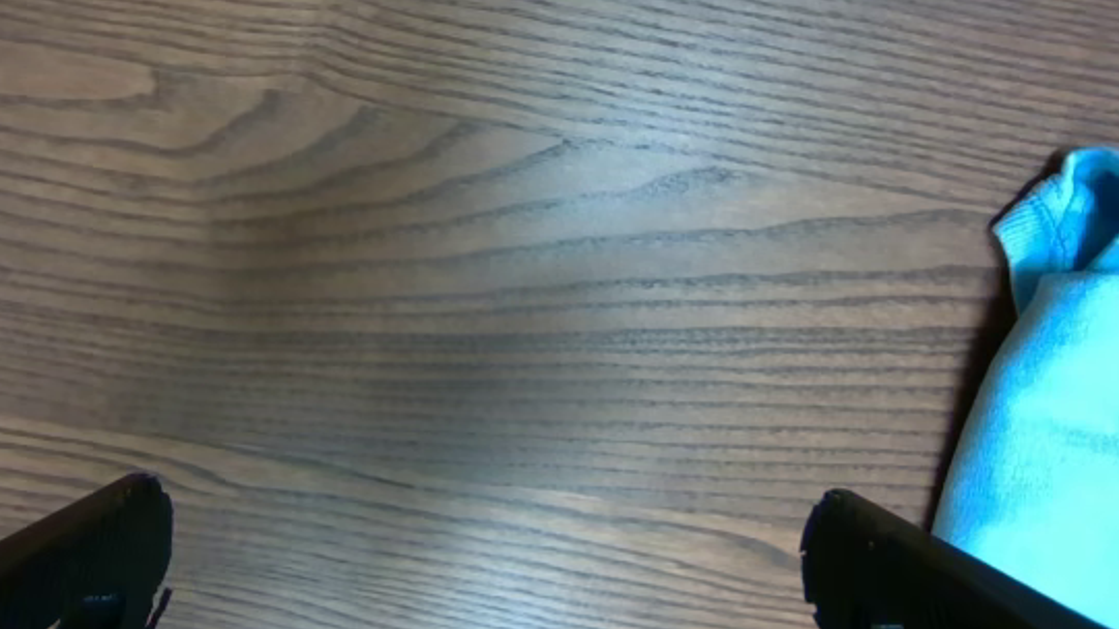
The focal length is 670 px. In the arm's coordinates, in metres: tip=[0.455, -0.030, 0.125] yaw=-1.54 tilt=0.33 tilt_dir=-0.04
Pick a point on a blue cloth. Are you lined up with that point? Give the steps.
Blue cloth: pixel (1043, 512)
Where the gripper would land: (480, 328)
Gap right in the picture: about 0.181 m
Gap up in the picture: about -0.055 m
Picture right, in the arm's axes = (cos(yaw), sin(yaw)) = (cos(-1.54), sin(-1.54)) = (0.031, -1.000)
Picture up, in the arm's axes = (-sin(yaw), cos(yaw)) = (1.000, 0.031)
Move = gap right * picture right + gap up * picture up = 0.181 * (0.031, -1.000) + (-0.055) * (1.000, 0.031) = (-0.049, -0.183) m
Goal = tip + move = (0.455, -0.030) + (-0.049, -0.183) = (0.406, -0.213) m
Distance to move = sqrt((-0.049)^2 + (-0.183)^2) = 0.189 m
Lined up (within 0.02 m)? 0.189 >= 0.02, so no
